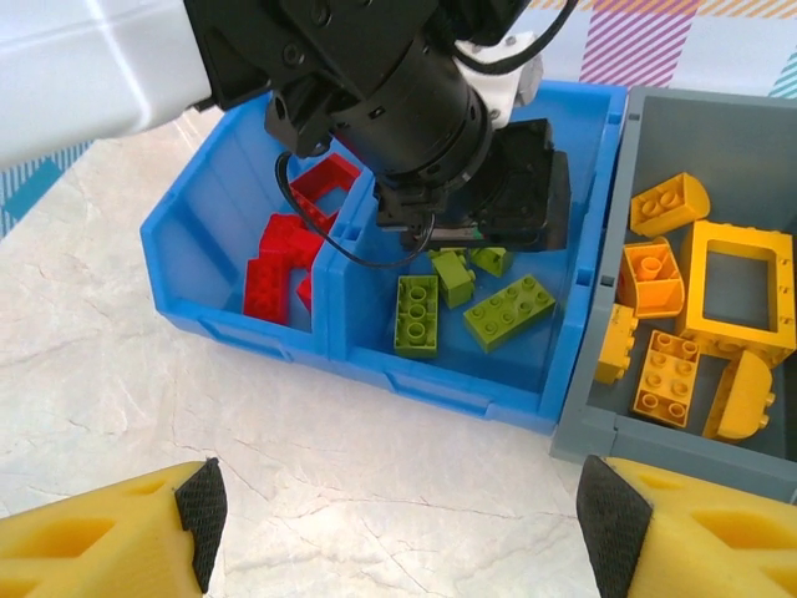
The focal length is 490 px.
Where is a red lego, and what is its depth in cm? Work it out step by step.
Pixel: (267, 292)
Edge pixels: (245, 286), (287, 287)
Size in the image = √((287 - 245)² + (287 - 286)²) = 42 px
True size ≈ 3.7 cm
Depth = focal length × true size / size in the image = 490 × 3.7 / 42 = 43.2 cm
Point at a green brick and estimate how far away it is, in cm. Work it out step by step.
Pixel: (511, 312)
Edge pixels: (472, 334), (544, 290)
Size in the image = √((544 - 472)² + (334 - 290)²) = 84 px
True size ≈ 6.4 cm
Depth = focal length × true size / size in the image = 490 × 6.4 / 84 = 37.3 cm
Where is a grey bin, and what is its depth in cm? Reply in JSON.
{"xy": [735, 142], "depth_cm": 34.1}
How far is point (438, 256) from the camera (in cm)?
39.7
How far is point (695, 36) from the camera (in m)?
0.448
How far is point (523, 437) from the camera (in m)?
0.342
